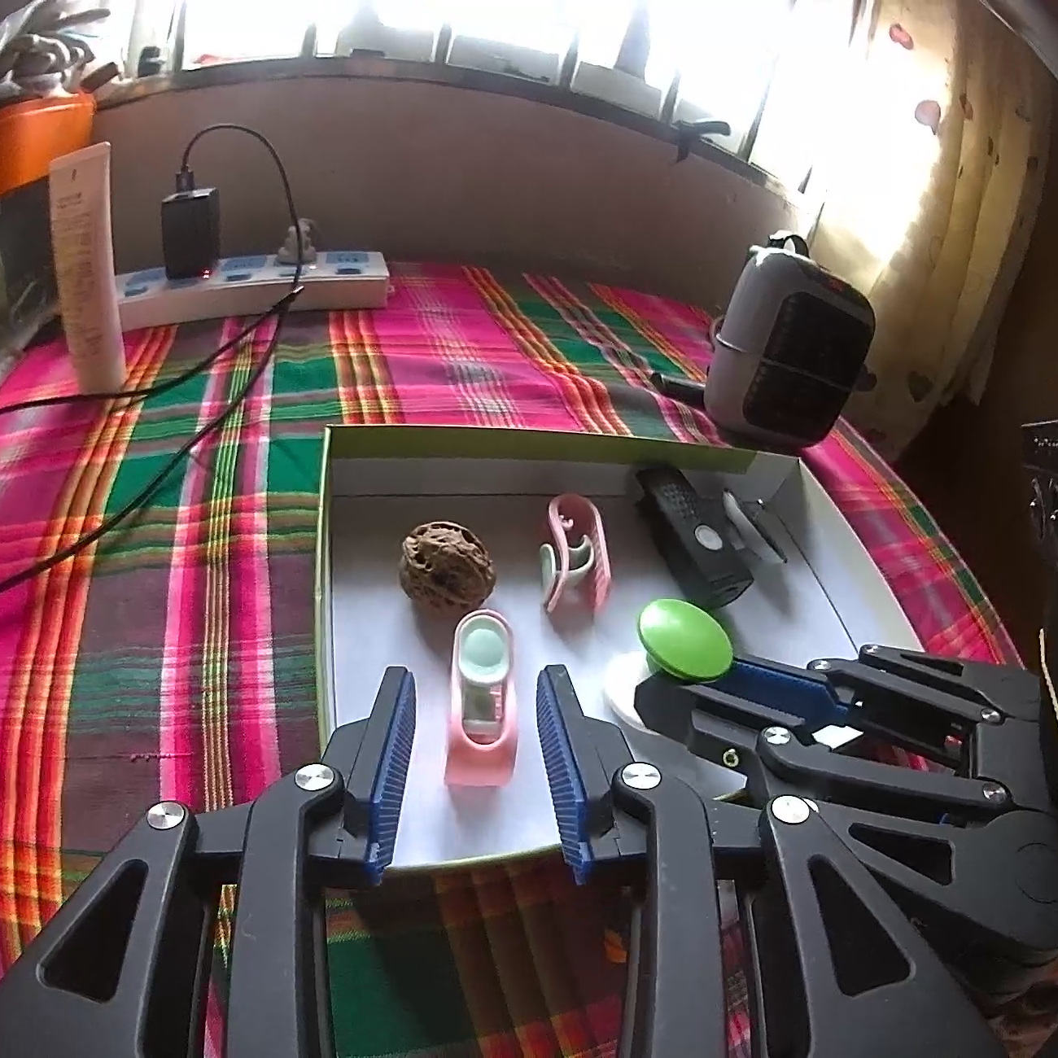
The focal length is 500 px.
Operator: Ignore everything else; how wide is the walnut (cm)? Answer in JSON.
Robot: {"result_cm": 3.0}
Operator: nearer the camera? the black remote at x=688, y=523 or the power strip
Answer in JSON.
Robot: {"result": "black remote"}
